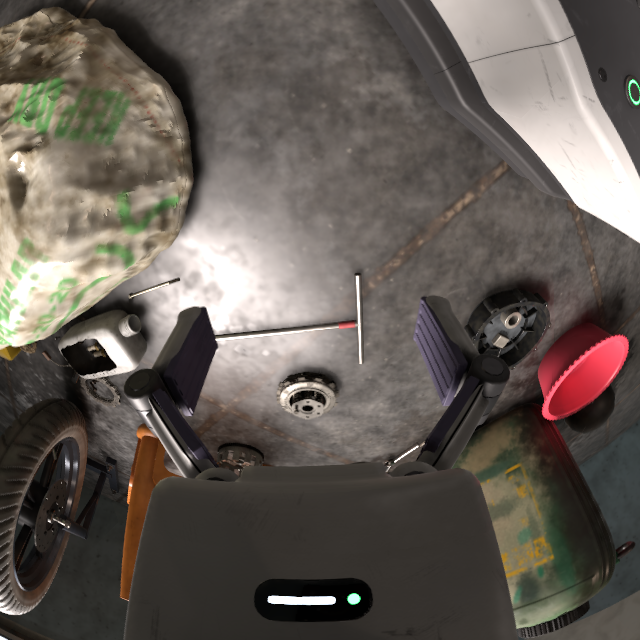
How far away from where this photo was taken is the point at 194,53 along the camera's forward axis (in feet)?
0.761

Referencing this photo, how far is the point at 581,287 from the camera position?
1.437ft

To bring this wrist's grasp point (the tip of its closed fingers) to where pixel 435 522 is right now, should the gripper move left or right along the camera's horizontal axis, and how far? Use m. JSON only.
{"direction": "right", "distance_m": 0.024}

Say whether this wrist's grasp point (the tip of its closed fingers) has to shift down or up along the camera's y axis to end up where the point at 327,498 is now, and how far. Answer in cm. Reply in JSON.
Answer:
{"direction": "down", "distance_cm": 3.2}

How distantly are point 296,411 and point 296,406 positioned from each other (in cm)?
1.3

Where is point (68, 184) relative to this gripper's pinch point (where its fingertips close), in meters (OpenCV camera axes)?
(-0.233, -0.128, 0.052)

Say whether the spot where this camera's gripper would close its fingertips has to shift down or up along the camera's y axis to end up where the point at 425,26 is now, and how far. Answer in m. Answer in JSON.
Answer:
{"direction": "up", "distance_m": 0.250}

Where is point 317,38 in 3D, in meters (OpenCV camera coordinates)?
(-0.003, -0.322, 0.233)

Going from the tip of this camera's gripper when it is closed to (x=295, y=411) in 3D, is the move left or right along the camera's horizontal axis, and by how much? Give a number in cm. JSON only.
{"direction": "left", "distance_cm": 4.0}

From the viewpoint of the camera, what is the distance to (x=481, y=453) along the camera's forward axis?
625 mm

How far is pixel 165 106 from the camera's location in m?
0.240

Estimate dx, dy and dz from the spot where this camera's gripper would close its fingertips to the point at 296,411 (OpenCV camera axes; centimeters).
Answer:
(-3.9, 16.1, 37.3)

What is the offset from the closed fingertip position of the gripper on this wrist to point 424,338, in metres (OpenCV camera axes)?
(0.049, 0.007, -0.011)

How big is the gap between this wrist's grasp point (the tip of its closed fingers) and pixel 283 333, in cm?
33.9

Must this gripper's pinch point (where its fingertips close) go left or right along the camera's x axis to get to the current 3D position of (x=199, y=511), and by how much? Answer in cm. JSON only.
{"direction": "left", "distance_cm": 2.0}

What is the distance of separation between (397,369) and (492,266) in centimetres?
25.4

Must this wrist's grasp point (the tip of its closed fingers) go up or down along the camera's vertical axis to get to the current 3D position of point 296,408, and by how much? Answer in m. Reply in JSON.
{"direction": "down", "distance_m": 0.157}

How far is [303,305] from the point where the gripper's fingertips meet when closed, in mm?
318

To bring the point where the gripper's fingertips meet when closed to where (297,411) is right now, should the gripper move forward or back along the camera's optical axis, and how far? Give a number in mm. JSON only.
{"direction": "forward", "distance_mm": 374}
